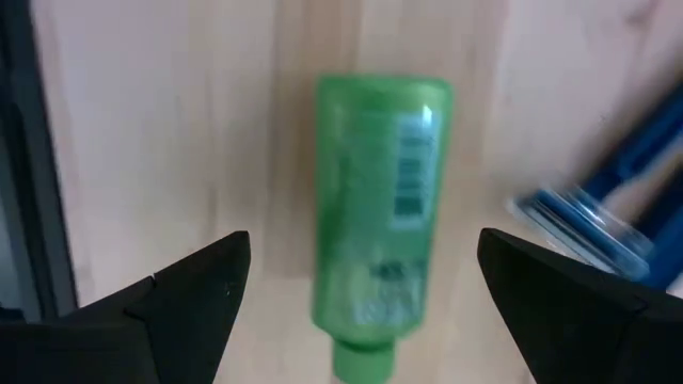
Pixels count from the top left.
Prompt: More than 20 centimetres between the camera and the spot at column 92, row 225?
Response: nope

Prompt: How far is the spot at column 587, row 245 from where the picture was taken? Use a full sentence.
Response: The spot at column 587, row 245 has a depth from the camera of 11.7 centimetres.

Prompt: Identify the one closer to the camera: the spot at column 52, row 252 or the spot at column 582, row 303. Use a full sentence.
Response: Between the spot at column 52, row 252 and the spot at column 582, row 303, the one that comes first in depth is the spot at column 582, row 303.

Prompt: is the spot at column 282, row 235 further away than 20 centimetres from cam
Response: nope

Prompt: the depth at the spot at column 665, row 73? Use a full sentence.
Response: Seen from the camera, the spot at column 665, row 73 lies at a depth of 10.8 centimetres.

